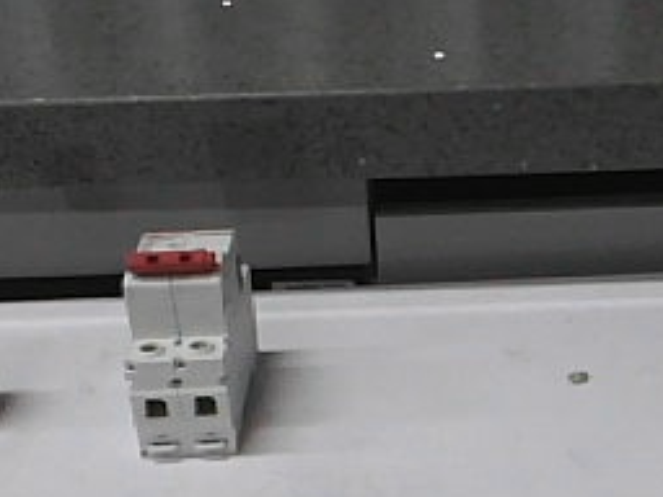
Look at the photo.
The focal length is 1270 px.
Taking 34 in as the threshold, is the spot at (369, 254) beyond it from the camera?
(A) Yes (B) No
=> B
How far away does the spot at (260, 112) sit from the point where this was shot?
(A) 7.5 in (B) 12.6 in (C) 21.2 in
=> C
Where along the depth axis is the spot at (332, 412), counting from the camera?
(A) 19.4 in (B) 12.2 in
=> A
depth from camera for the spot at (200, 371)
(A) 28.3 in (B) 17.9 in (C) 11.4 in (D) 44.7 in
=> B
